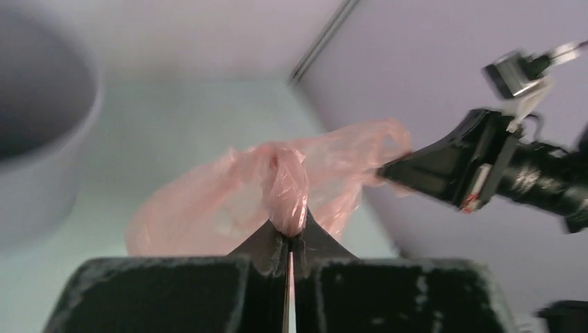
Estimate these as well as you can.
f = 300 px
Question: Estimate depth: the bin at pixel (38, 132). Round it.
Answer: 44 cm

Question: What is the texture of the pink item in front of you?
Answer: It looks thin, slightly see-through and wrinkled.

Question: distance from camera to the spot at (555, 238)? Round it.
Answer: 64 cm

Question: How far off is the spot at (206, 51) from the bin at pixel (38, 132)? Round it.
Answer: 41 cm

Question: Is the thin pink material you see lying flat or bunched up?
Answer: It is bunched up where it is gripped in the middle, with the rest spreading out loosely.

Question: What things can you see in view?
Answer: Black gripper fingers, thin pink sheet, another robot arm, pale rounded container, pale green surface

Question: I want to know how far the spot at (408, 250) is from the camera. Round it.
Answer: 91 cm

